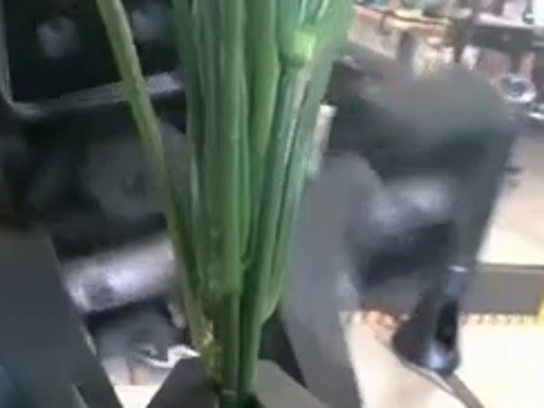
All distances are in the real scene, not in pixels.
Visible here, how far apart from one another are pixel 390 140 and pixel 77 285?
8.4cm

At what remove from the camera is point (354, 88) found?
0.191 m

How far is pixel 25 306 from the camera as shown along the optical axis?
0.141m

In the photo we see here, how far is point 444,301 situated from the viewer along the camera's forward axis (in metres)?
2.861

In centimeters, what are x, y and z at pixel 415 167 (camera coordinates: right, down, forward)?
(3.5, -0.9, 19.2)

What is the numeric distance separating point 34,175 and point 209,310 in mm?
79

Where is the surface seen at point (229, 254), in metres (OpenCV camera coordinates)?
(-0.006, 0.007, 0.100)

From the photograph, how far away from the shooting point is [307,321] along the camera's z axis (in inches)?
5.88

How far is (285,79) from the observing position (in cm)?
9.7

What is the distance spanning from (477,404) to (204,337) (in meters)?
2.704

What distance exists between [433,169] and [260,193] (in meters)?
0.104

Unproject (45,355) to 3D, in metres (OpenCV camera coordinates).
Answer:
(-0.045, 0.030, 0.138)

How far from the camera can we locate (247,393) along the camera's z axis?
97mm

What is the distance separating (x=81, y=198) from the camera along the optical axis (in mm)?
166

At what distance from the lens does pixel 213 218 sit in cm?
9.9

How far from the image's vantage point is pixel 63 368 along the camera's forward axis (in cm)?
13.8
